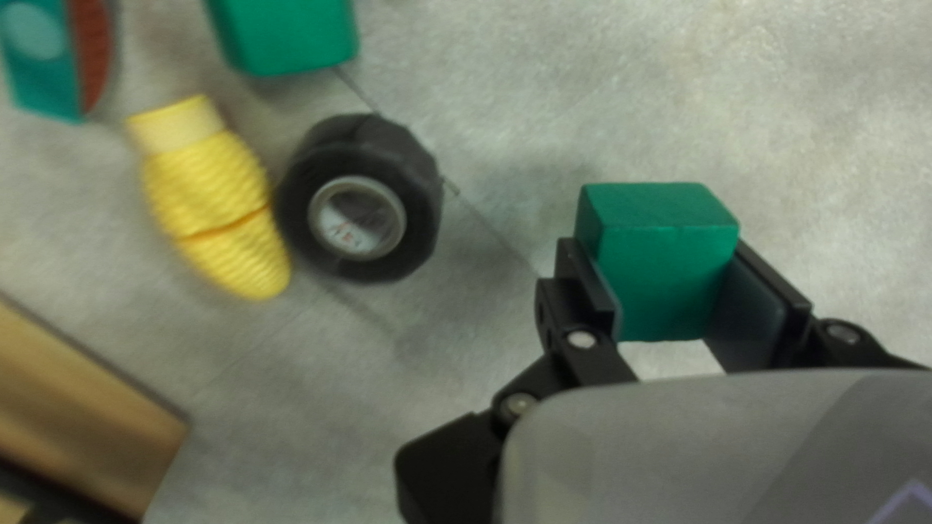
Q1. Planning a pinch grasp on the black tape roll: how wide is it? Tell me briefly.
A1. It measures about 5.1 centimetres.

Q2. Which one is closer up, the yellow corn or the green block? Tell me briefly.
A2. The green block, I think.

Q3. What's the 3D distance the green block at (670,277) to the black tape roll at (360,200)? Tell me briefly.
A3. ~9.6 centimetres

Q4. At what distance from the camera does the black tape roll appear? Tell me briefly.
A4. Looks like 16.8 centimetres.

